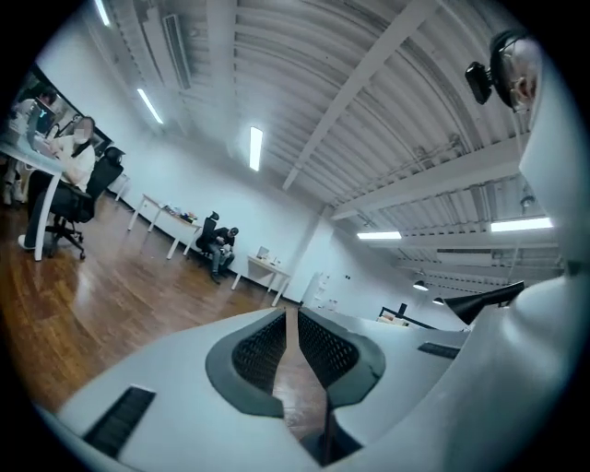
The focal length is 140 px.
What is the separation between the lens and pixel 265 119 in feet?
6.506

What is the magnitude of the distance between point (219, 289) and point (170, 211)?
157.7 cm

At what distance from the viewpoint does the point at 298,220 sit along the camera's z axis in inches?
147.74

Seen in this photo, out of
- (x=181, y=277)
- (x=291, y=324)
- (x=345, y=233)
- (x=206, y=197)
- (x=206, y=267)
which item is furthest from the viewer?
(x=345, y=233)

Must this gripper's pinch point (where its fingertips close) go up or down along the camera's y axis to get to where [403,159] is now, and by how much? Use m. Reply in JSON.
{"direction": "up", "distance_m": 1.141}

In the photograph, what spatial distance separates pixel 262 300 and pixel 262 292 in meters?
0.474

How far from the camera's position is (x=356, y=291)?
423.4 cm

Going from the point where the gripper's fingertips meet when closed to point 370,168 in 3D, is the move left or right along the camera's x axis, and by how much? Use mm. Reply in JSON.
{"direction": "right", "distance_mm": 1252}

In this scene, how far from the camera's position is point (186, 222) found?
2.025 m

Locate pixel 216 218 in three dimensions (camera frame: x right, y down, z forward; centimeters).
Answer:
(-176.6, -41.7, 292.9)

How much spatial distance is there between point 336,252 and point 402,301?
382.2cm

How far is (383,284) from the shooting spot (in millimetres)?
4568

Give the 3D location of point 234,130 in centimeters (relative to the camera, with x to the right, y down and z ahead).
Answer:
(-123.0, -219.9, 236.8)

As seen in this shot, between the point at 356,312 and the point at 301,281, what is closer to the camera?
the point at 301,281

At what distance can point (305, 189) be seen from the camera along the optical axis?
3.719 m

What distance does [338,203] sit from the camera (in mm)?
3540

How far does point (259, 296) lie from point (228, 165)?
3.298 metres

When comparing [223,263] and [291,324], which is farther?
[223,263]

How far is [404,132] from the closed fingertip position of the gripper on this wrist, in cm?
216.6

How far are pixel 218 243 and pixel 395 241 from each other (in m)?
4.470

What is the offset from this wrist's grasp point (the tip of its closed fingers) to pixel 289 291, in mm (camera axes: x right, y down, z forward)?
(-137, 1363, 3322)

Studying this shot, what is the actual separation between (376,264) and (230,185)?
17.073ft

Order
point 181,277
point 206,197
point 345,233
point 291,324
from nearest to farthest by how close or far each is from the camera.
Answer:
1. point 181,277
2. point 291,324
3. point 206,197
4. point 345,233

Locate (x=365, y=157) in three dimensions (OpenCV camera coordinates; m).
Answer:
(1.115, -1.240, 1.881)

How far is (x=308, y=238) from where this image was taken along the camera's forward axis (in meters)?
3.840

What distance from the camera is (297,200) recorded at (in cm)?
374.2

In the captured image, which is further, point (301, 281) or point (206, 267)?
point (301, 281)
